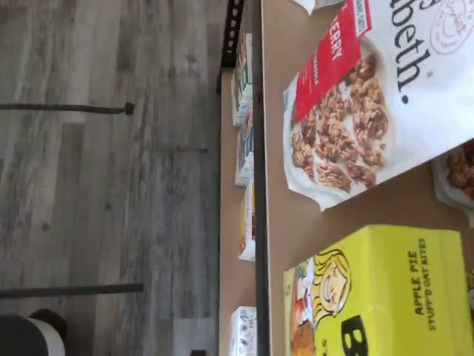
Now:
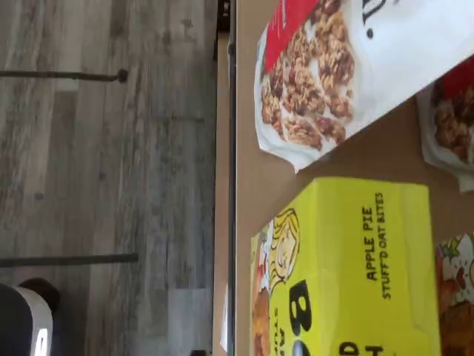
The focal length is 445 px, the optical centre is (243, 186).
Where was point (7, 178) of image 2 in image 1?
[15, 208]
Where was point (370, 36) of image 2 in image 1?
[405, 101]
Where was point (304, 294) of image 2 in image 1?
[359, 327]
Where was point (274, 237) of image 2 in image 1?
[316, 274]
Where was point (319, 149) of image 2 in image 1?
[348, 191]
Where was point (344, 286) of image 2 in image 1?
[397, 320]
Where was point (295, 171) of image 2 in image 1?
[321, 209]
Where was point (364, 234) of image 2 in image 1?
[411, 275]
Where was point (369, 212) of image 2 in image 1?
[414, 255]
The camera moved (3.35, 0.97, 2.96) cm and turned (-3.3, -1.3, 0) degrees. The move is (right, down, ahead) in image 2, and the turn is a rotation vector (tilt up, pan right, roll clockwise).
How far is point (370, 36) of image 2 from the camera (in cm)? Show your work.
Match in image 1: (405, 101)
Lens distortion: small
Without the rotation = (405, 101) rotated by (3.3, 1.3, 0) degrees = (419, 73)
Disparity in x = 419 - 370 = 49 px
Pixels from centre = 419 - 243 = 176 px
Depth = (focal length * move right - pixels from centre * move ahead) / disparity = (445 * 3.35 - 176 * 2.96) / 49 = (1490.75 - 520.96) / 49 = 969.79 / 49 = 19.8 cm
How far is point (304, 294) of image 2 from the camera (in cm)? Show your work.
Match in image 1: (359, 327)
Lens distortion: small
Without the rotation = (359, 327) rotated by (3.3, 1.3, 0) degrees = (368, 300)
Disparity in x = 368 - 304 = 64 px
Pixels from centre = 368 - 243 = 125 px
Depth = (focal length * move right - pixels from centre * move ahead) / disparity = (445 * 3.35 - 125 * 2.96) / 64 = (1490.75 - 370) / 64 = 1120.75 / 64 = 17.5 cm
